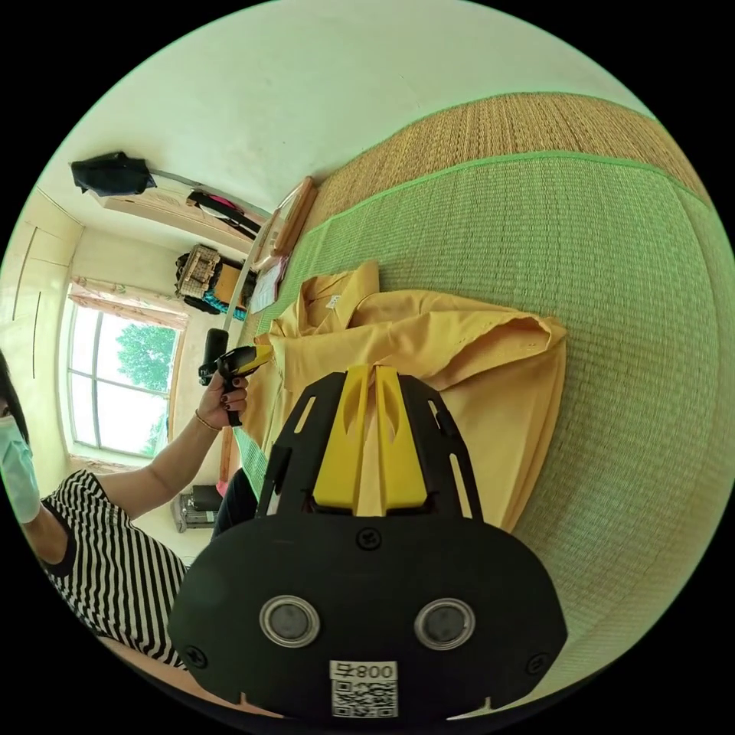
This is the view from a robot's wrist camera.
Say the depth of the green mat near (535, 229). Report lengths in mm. Approx. 194 millimetres.
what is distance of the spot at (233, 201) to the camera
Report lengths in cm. Approx. 104.7 centimetres.
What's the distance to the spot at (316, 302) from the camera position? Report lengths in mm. Approx. 535 millimetres.
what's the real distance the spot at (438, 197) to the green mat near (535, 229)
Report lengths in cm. Approx. 20.8 centimetres.
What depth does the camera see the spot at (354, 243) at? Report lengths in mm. Approx. 478 millimetres.
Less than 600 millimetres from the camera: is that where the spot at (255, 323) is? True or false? False.
